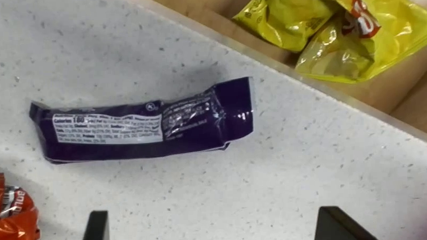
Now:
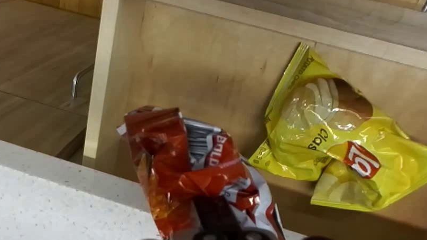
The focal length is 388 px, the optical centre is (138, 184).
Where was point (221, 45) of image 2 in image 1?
out of view
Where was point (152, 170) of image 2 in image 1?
moved
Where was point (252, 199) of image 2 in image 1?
moved
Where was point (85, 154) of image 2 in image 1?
out of view
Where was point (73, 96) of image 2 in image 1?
out of view
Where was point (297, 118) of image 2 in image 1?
out of view
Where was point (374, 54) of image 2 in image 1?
out of view
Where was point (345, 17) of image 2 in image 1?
out of view
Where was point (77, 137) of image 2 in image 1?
out of view
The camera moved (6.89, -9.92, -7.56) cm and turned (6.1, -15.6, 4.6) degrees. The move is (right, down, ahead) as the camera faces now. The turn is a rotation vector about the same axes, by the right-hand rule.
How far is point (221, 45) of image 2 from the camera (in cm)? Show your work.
Match in image 1: out of view, so can't triangulate
Depth by eye ~ 39.0 cm
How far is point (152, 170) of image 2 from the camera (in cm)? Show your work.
Match in image 1: it moved, so can't triangulate
Depth by eye ~ 17.2 cm
